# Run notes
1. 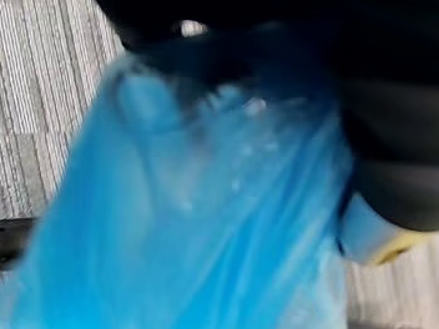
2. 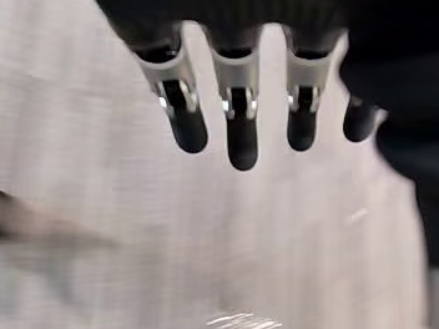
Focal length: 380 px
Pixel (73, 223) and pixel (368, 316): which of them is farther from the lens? Pixel (368, 316).
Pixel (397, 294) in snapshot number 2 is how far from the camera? 718 millimeters.
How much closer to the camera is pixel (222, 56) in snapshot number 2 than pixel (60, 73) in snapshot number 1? 496 millimeters.
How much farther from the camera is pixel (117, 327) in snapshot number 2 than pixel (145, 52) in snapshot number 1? 440 millimeters.
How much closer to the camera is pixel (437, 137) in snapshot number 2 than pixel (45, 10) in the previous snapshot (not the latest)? 580 millimeters.
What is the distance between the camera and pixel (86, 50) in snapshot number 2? 640 millimeters.
